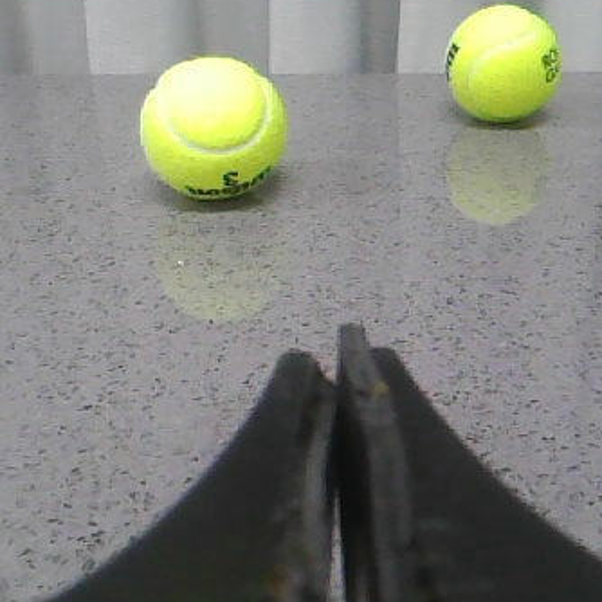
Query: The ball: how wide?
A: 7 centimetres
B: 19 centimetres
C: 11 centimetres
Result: A
